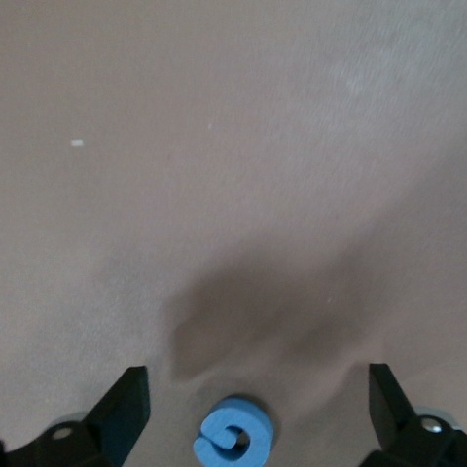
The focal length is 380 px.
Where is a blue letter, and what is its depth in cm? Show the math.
Position in the image: (233, 434)
Edges: (199, 431), (273, 431)
Apparent span = 273 − 199 = 74 px
Real span ≈ 3.1 cm
Depth = focal length × real span / apparent span = 380 × 3.1 / 74 = 15.9 cm
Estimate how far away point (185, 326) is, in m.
0.160
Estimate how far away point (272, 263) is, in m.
0.155
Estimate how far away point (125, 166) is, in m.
0.155
